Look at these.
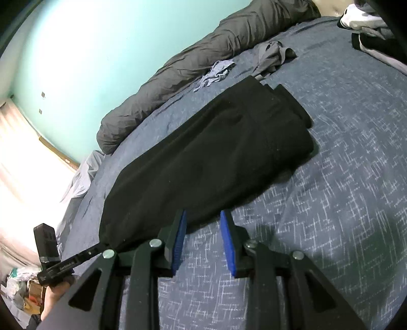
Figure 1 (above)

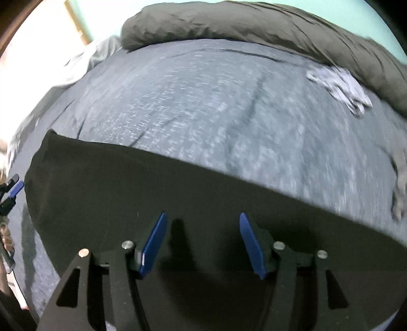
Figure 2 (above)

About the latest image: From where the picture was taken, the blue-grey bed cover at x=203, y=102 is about 252 mm away.
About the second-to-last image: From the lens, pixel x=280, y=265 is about 62 mm away.
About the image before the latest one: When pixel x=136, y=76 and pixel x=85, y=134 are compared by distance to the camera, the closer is pixel x=136, y=76.
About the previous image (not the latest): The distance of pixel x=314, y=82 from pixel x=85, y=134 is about 1863 mm.
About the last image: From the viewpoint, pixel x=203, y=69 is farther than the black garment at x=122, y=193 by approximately 158 mm.
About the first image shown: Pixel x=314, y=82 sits 187 mm from the camera.
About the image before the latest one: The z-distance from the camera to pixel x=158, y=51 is 807 mm.
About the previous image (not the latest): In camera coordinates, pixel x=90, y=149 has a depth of 1453 mm.
